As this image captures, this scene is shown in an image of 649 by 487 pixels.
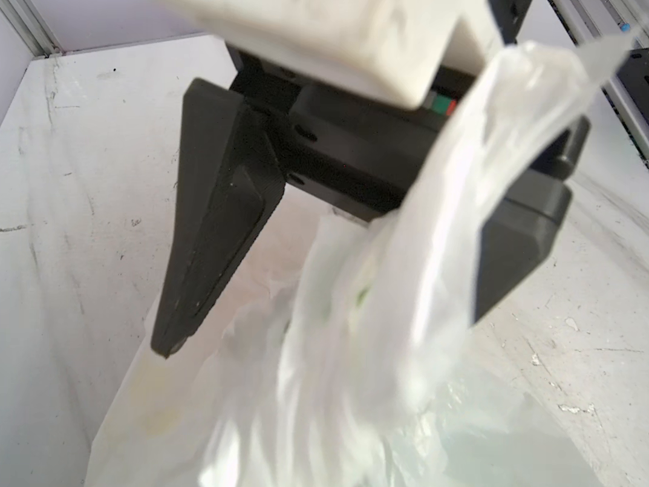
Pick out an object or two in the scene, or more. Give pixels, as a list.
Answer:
- handle strip [485, 172]

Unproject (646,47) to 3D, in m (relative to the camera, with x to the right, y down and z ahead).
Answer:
(0.340, -0.198, 0.468)

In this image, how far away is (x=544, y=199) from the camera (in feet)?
0.283

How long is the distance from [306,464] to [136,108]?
0.502 metres

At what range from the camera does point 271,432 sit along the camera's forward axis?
0.262 feet

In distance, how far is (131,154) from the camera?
1.449ft

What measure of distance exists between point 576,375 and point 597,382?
0.042 feet

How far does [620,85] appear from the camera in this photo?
44.8 centimetres

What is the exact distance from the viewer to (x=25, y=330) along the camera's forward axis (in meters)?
0.354

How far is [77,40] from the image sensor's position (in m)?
0.579

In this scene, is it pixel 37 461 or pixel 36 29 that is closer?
pixel 37 461

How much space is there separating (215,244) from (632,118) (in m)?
0.467

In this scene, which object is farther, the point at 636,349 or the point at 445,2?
the point at 636,349

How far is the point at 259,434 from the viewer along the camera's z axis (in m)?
0.081

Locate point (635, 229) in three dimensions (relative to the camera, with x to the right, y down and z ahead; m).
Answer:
(0.255, -0.014, 0.378)

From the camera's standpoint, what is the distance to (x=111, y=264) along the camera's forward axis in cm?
38.1

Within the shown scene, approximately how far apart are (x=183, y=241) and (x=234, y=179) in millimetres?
22

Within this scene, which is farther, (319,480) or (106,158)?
(106,158)
